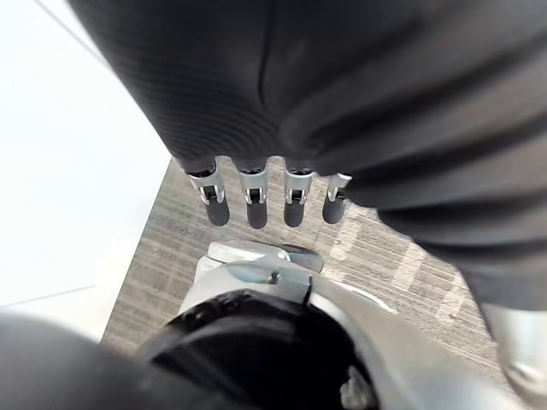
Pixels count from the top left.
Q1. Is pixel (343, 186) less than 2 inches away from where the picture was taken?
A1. no

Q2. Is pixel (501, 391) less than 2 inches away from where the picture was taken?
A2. no

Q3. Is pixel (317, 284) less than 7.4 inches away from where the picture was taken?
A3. yes

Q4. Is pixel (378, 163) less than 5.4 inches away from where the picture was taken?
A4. yes

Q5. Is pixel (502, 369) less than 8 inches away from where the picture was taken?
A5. yes

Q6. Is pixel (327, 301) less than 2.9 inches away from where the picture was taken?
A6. no

